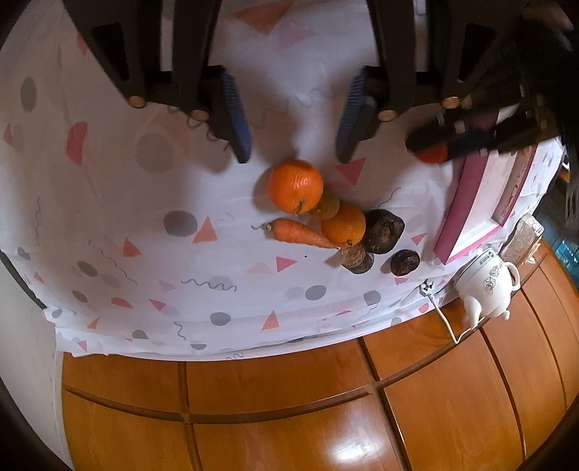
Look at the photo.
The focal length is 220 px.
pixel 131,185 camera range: 14cm
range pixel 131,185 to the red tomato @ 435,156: 24cm
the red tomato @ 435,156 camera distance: 14cm
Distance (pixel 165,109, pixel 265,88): 7cm
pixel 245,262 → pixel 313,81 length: 18cm
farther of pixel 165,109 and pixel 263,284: pixel 263,284
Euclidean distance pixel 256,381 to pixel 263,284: 26cm
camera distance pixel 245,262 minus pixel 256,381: -12cm
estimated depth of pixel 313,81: 12cm
